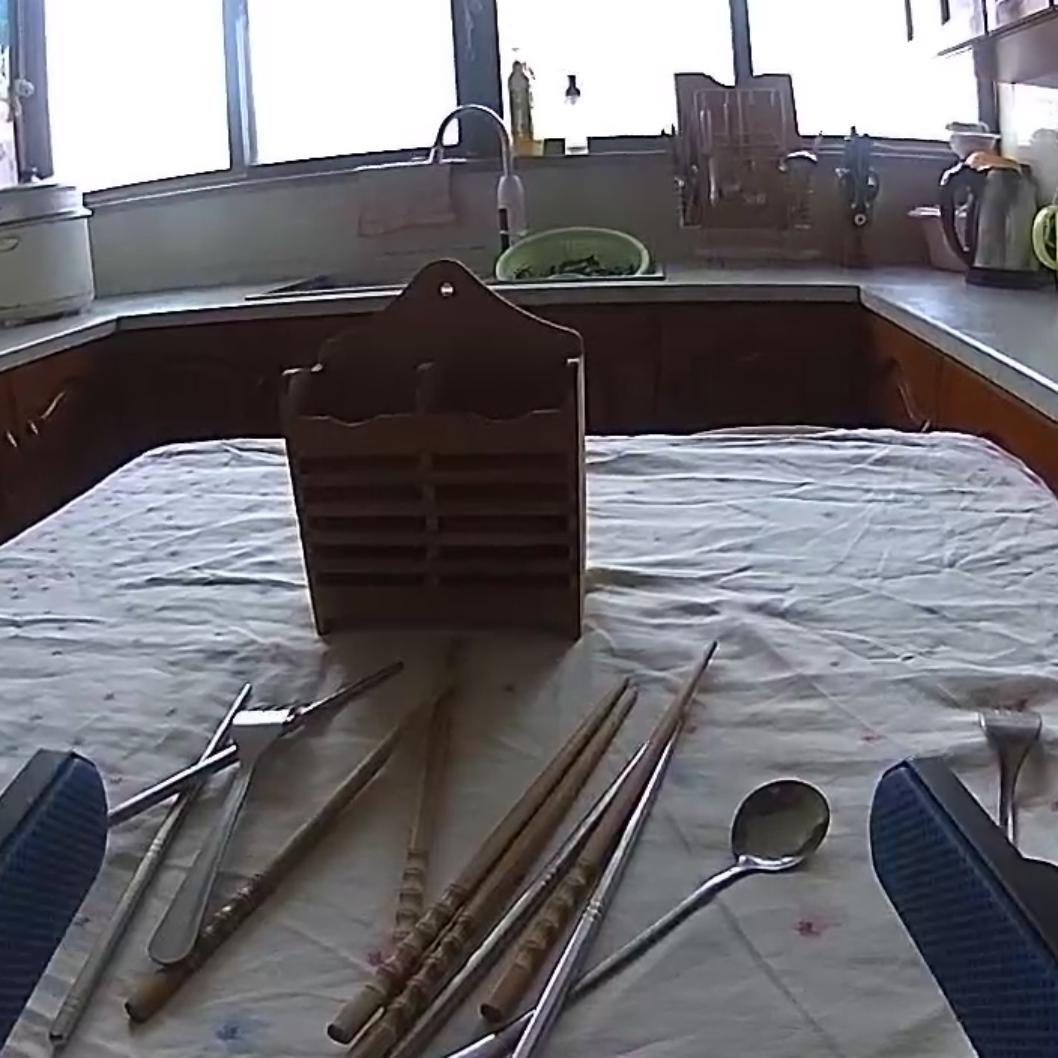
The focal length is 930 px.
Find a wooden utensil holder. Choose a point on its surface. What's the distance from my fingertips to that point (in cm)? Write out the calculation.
Where the fingertips would meet: pixel (490, 746), depth ≈ 12.9 cm
Wooden utensil holder: pixel (433, 426), depth ≈ 44.0 cm
Forward = object depth - fingertip depth = 44.0 - 12.9 = 31.1 cm
Right of the fingertips ≈ -2.4 cm
Down from the fingertips ≈ -6.7 cm
Distance = √(forward² + right² + down²) = √(31.1² + (-2.4)² + (-6.7)²) = 31.9 cm
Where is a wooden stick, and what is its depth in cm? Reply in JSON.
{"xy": [426, 934], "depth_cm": 25.7}
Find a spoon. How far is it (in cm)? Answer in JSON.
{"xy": [783, 819], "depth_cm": 29.1}
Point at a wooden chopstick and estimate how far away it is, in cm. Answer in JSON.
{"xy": [158, 988], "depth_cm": 24.2}
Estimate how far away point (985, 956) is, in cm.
7.6
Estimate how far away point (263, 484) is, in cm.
73.8
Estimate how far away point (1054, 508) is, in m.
0.57
